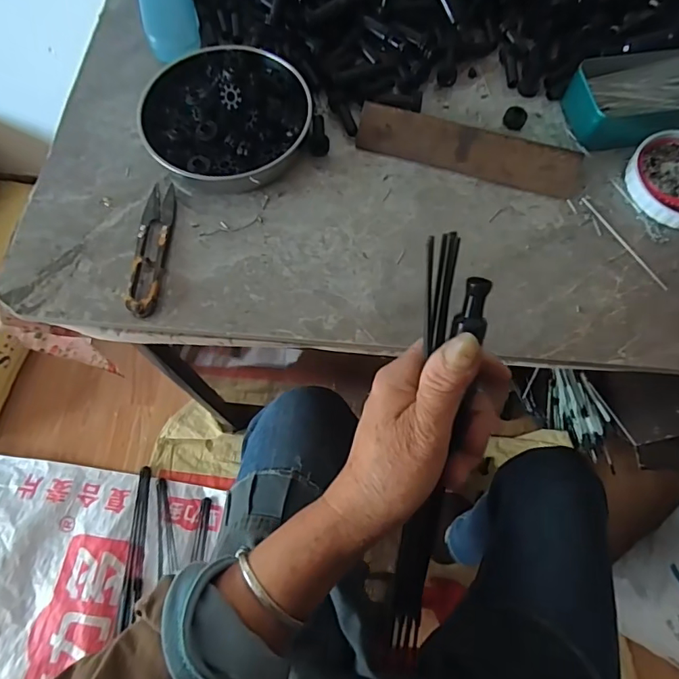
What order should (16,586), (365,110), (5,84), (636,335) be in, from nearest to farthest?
1. (636,335)
2. (365,110)
3. (16,586)
4. (5,84)

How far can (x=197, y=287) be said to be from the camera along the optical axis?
370 mm

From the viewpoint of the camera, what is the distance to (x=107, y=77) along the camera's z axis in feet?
1.490

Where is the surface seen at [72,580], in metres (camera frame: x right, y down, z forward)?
(-0.553, 0.500, 0.999)

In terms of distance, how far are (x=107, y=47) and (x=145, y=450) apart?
0.869m

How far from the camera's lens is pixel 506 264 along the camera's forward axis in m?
0.379

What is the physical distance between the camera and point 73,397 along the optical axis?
1.139m

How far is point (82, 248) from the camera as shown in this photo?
38.3 centimetres

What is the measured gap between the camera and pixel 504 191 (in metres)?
0.404

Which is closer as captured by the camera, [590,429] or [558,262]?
[558,262]

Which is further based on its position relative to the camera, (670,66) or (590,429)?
(590,429)

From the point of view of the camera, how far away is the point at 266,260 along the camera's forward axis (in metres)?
0.378

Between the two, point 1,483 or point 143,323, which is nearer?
point 143,323

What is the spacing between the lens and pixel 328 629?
0.416m

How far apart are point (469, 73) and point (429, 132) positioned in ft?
0.355

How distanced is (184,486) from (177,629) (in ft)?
2.862

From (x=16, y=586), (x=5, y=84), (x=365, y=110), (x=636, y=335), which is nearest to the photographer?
(x=636, y=335)

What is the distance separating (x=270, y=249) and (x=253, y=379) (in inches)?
32.37

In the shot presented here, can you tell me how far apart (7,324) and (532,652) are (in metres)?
0.540

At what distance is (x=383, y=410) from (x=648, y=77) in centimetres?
39.2

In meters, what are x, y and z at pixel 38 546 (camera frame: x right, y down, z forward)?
(-0.638, 0.439, 1.021)

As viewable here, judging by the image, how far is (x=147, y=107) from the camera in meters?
0.408

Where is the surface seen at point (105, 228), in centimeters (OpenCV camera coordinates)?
(-18.9, -9.0, 39.1)
